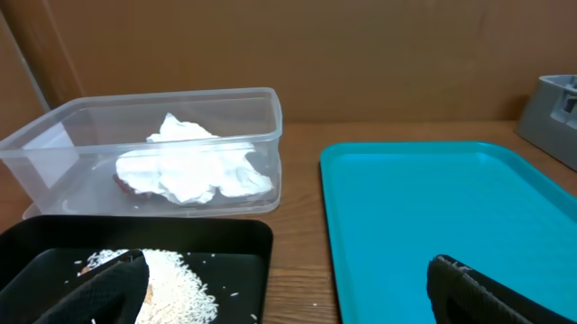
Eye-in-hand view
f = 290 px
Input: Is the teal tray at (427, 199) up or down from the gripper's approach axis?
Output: Shift down.
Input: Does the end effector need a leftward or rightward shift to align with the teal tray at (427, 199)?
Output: Right, as far as I can tell.
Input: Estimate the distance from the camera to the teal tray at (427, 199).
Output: I'd estimate 38.6 centimeters.
